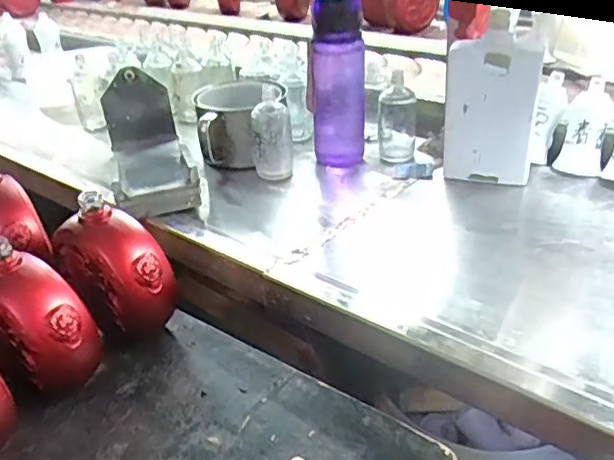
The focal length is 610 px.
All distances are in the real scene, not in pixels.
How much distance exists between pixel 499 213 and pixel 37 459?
0.54 m

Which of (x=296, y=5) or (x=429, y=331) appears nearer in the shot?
(x=429, y=331)

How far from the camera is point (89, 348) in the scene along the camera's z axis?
1.777 feet

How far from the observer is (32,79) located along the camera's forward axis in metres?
1.31

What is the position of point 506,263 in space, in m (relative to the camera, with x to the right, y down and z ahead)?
(0.206, 0.035, 0.629)

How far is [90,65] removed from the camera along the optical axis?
106.3 centimetres

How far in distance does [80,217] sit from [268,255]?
203 mm

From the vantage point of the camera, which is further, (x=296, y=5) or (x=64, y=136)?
(x=296, y=5)

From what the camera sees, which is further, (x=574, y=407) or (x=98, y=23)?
(x=98, y=23)

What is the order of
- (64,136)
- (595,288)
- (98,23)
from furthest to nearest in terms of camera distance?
(98,23) > (64,136) > (595,288)

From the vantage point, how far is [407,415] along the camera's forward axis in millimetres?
867

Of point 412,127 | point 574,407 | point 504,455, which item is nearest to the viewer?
point 574,407

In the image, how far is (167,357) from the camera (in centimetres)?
61.5

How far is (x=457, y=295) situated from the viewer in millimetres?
584

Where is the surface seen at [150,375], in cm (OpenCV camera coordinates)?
(-15.4, 14.3, 59.9)

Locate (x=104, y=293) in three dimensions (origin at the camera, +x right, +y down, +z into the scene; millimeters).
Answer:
(-194, 61, 584)

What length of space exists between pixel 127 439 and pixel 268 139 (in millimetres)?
451

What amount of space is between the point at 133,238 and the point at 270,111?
0.30 meters

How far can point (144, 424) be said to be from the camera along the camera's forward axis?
21.63 inches

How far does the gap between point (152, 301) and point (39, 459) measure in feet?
0.54

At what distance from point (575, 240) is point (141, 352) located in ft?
1.58

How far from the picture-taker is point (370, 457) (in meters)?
0.49

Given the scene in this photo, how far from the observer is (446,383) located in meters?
0.52
